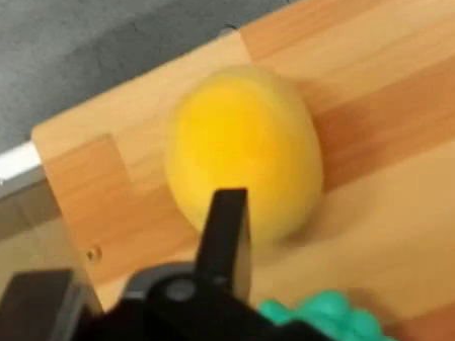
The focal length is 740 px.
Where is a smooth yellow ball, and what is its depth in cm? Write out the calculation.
Location: (242, 135)
Endpoints: (166, 154), (320, 154)
Apparent size = 320 - 166 = 154 px
Physical size ~ 5.8 cm
Distance = focal length * physical size / apparent size = 740 * 5.8 / 154 = 27.9 cm
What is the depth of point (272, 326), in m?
0.098
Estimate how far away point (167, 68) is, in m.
0.313
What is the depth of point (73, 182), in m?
0.325
